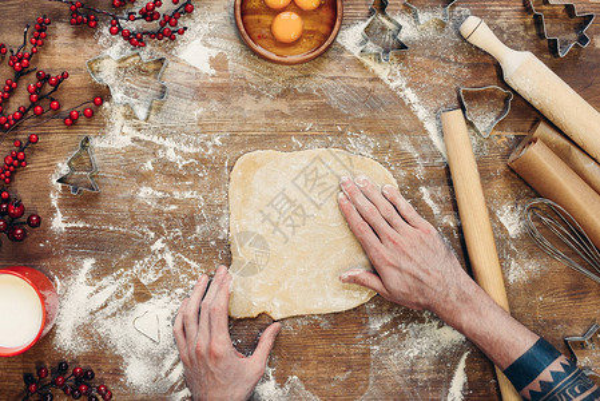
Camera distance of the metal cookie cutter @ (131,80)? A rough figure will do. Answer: 28 inches, roughly.
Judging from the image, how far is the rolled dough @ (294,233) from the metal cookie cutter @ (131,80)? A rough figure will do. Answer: 10 inches
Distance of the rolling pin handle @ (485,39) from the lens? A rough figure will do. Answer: Roughly 28 inches.
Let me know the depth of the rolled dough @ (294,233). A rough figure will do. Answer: That's 28 inches.
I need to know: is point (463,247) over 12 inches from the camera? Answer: Yep.
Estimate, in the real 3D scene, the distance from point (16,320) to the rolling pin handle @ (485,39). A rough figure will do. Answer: Around 24 inches, point to point.
